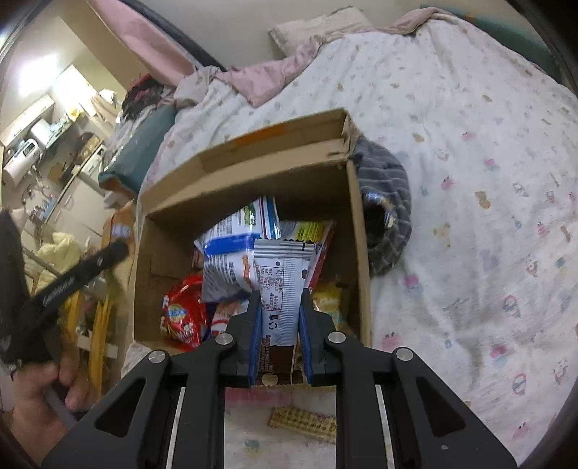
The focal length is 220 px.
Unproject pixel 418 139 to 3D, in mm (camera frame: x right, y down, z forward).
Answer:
(225, -163, 285)

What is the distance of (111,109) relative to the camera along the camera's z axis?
1.872 m

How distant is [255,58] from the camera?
1093mm

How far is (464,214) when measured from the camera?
0.200 m

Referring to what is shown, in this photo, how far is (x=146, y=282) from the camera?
266 millimetres

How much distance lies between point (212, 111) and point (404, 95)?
553 mm

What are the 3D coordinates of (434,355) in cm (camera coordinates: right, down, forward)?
(15.6, 11.7, 16.1)

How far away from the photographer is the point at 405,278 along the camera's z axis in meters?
0.220

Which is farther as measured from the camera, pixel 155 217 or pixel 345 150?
pixel 155 217

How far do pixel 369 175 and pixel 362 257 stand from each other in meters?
0.141

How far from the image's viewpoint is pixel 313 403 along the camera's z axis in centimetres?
19.1

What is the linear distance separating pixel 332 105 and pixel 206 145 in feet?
1.099

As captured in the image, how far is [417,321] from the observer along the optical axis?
190 millimetres

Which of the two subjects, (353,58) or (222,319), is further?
(353,58)

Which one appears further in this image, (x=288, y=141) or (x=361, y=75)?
(x=361, y=75)

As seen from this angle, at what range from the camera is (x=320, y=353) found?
0.074 meters

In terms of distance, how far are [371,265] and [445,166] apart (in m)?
0.190

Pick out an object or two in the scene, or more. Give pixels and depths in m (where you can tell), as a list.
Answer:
- white patterned bedspread (470, 180)
- grey-and-brown snack bar (280, 284)
- red bag (183, 313): 0.234 m
- wafer packet (302, 427): 0.176 m
- dark striped cloth (385, 201): 0.217 m
- blue-and-white bag (231, 252): 0.186 m
